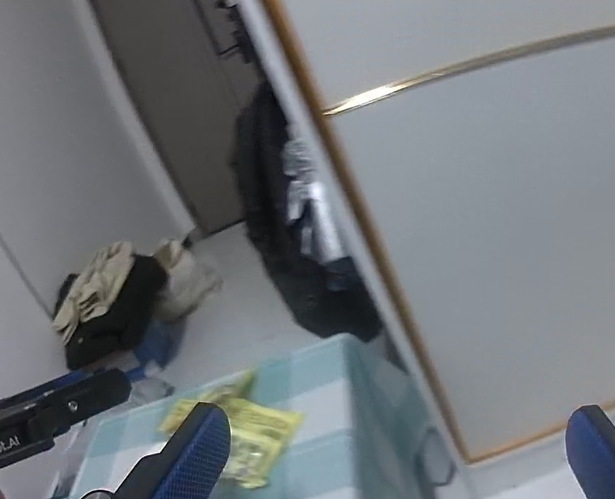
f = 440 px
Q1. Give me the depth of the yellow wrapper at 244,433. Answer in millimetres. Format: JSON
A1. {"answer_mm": 438}

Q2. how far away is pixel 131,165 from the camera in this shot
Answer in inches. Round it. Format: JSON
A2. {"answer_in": 97}

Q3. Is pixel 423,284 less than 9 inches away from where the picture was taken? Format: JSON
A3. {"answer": false}

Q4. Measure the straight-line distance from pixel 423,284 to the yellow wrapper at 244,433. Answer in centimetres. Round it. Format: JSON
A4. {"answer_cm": 25}

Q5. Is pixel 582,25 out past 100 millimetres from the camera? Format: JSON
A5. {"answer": true}

